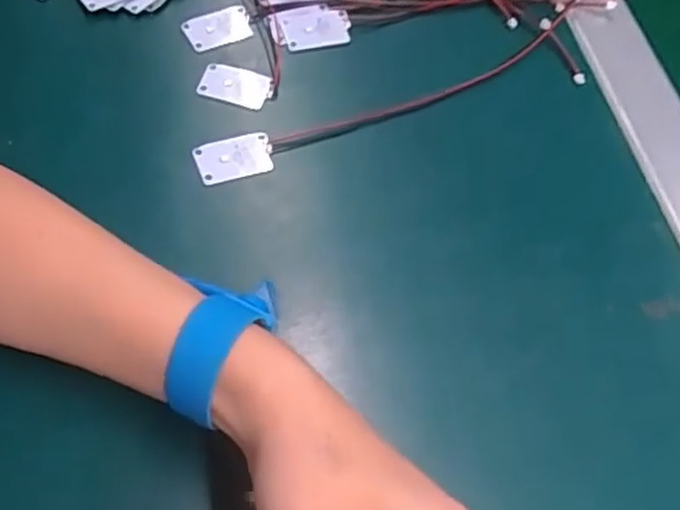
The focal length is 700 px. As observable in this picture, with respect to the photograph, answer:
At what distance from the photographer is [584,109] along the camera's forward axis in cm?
40.7

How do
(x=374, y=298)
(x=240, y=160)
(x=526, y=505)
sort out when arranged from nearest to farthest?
(x=526, y=505) → (x=374, y=298) → (x=240, y=160)

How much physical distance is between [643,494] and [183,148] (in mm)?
252

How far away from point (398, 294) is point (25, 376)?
164 mm

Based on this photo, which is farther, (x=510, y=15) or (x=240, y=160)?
(x=510, y=15)

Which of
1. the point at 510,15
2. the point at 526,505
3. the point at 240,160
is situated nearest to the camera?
the point at 526,505

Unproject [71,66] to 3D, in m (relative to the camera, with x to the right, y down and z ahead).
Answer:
(-0.146, -0.103, 0.364)

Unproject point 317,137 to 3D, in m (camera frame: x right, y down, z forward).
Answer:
(-0.014, -0.061, 0.366)

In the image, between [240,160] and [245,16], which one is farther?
[245,16]

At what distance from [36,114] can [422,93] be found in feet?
0.68

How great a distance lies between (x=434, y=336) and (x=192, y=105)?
0.17 metres

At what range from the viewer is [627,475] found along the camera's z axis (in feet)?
0.97

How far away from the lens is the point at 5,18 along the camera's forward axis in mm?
379

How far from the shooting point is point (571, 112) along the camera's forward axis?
1.324ft

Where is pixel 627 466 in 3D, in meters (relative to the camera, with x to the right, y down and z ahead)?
(0.112, 0.084, 0.296)

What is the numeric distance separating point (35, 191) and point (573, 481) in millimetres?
242

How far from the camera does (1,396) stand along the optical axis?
0.859 feet

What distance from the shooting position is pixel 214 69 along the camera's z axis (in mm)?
380

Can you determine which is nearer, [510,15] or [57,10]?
[57,10]

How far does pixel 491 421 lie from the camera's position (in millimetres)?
296

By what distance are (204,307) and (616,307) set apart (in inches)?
7.81

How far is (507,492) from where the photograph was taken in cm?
28.6

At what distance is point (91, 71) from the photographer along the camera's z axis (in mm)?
364
